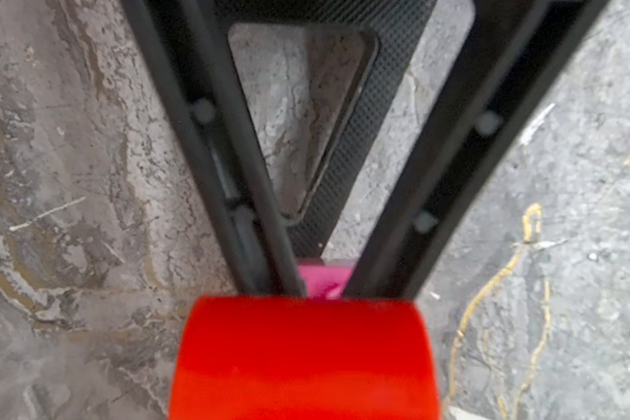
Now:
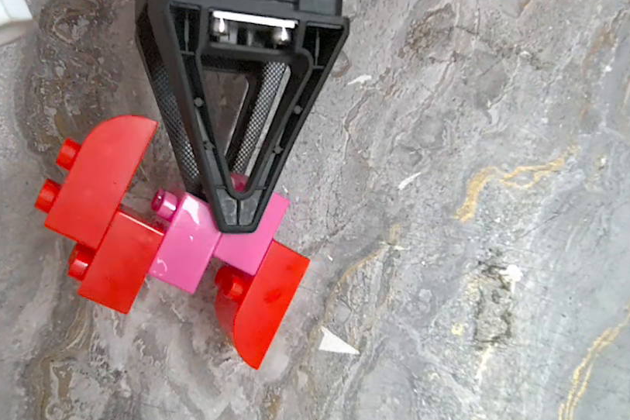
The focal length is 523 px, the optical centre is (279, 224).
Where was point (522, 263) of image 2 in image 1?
out of view
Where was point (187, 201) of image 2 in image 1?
moved
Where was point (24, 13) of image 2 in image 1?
moved
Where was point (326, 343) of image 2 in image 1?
out of view
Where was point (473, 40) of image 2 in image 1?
out of view
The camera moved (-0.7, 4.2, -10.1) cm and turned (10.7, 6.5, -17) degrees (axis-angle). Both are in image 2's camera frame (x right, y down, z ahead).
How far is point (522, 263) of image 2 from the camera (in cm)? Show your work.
Match in image 1: out of view, so can't triangulate
Depth ≈ 25.4 cm
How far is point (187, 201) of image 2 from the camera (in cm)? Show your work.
Match in image 1: it moved, so can't triangulate
Depth ≈ 19.1 cm
